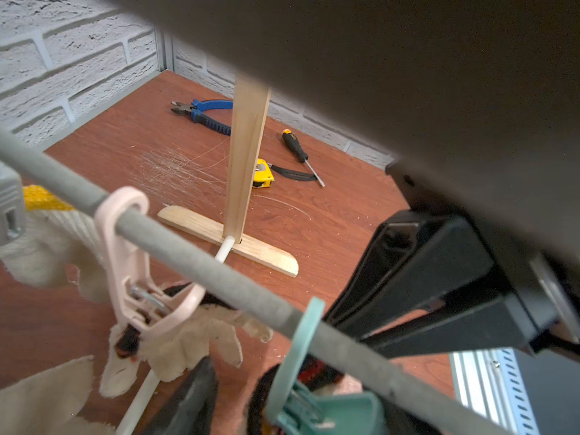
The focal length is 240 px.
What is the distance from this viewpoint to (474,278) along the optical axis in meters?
0.098

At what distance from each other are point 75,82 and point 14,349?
40.5cm

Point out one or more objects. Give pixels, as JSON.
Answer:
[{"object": "green clip", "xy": [343, 413]}, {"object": "grey hanger bar", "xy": [211, 259]}]

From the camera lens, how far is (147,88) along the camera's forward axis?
1.755ft

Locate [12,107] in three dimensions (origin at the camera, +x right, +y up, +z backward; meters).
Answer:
(-0.395, 0.147, -0.352)

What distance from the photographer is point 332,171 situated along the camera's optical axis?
560 mm

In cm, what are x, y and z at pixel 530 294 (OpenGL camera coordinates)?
(9.2, -2.8, -9.2)

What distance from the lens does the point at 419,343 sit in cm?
10.5

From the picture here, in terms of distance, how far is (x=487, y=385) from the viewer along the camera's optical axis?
1.219 feet

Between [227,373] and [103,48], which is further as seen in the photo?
[103,48]

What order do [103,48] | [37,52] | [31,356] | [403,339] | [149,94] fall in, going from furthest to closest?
[149,94] > [103,48] > [37,52] > [31,356] > [403,339]

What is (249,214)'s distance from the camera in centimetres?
42.1

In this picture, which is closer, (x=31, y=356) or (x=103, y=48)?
(x=31, y=356)

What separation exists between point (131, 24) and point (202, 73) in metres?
0.166

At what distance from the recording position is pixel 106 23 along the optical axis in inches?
17.85

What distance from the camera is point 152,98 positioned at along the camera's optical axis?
0.521 meters

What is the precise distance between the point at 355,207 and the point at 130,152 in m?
0.430

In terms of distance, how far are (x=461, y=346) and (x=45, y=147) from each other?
570 mm
